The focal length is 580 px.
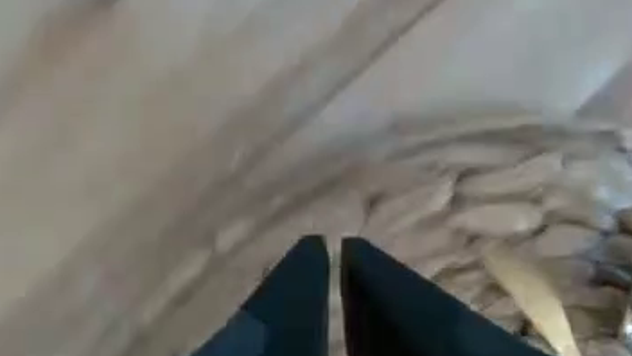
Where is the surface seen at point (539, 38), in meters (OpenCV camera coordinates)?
(0.082, -0.052, 0.218)

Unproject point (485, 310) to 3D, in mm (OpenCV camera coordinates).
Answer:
(64, 50, 224)

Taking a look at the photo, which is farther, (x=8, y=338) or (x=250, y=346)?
(x=8, y=338)

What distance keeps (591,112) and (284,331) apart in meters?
0.205

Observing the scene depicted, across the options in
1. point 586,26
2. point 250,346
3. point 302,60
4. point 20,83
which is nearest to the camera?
point 250,346

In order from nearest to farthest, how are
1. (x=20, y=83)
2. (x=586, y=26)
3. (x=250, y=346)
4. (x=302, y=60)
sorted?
(x=250, y=346)
(x=20, y=83)
(x=302, y=60)
(x=586, y=26)

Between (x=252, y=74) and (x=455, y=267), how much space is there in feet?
0.336

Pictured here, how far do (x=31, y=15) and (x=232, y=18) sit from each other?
0.057 metres

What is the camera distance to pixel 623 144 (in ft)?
0.767

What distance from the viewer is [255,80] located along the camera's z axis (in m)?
0.183

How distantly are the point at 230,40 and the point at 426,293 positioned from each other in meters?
0.120

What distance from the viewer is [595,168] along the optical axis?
231 mm

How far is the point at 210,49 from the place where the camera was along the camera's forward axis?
17.6cm

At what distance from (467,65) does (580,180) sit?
2.64 inches

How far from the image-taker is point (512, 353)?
0.065 m

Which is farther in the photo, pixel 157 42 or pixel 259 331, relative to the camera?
pixel 157 42

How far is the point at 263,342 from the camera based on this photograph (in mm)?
65

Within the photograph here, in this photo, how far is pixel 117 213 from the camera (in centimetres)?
17.7

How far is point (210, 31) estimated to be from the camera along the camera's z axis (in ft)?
0.572

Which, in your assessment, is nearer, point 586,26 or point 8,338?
point 8,338

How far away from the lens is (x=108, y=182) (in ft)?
0.570

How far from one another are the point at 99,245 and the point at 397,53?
116 millimetres

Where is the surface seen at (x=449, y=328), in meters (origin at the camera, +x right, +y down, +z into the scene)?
(0.016, 0.018, 0.071)
